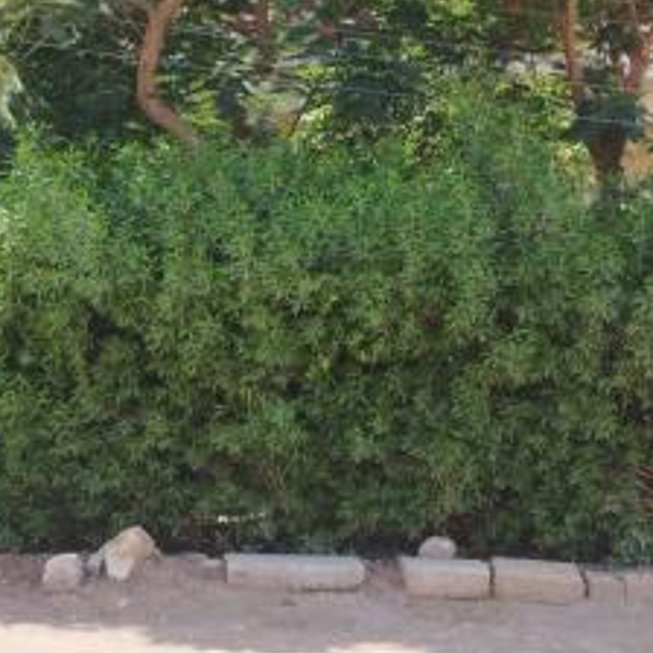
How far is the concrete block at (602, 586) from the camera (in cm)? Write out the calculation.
Edge pixels: (585, 586), (625, 586)
Physical size ~ 23.1 cm
Size in pixels = 625 - 585 = 40 px
Focal length ~ 1700 px
Depth = focal length * physical size / size in pixels = 1700 * 23.1 / 40 = 981.8 cm
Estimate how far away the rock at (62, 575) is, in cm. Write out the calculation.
Edge pixels: (40, 574), (85, 573)
Physical size ~ 25.3 cm
Size in pixels = sqrt((85 - 40)**2 + (574 - 573)**2) = 45 px
Depth = focal length * physical size / size in pixels = 1700 * 25.3 / 45 = 955.8 cm
